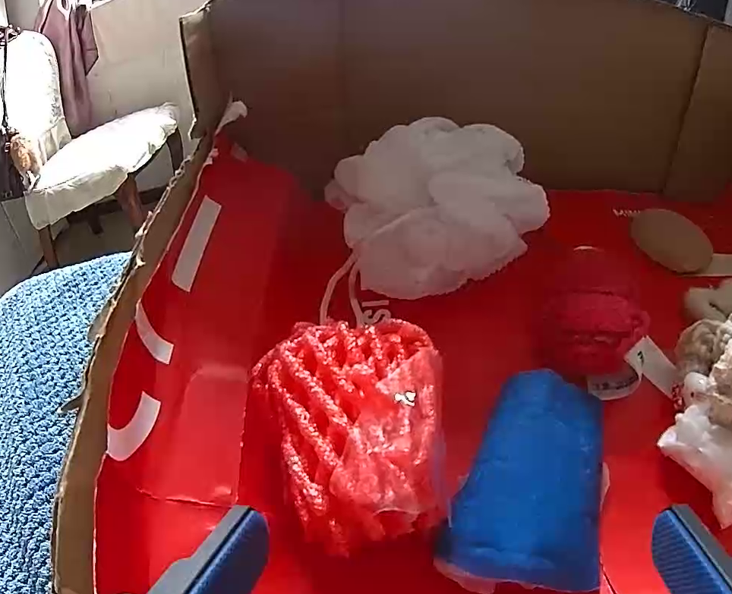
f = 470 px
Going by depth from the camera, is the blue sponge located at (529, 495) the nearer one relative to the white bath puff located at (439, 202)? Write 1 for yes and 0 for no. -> 1
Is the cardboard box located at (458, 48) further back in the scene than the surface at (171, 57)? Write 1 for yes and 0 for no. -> 0
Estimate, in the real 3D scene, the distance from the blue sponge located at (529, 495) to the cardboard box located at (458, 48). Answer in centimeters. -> About 21.7 centimeters apart.
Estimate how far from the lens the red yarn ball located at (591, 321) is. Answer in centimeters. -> Approximately 15.5 centimeters.
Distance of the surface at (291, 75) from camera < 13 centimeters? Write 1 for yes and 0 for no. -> 0
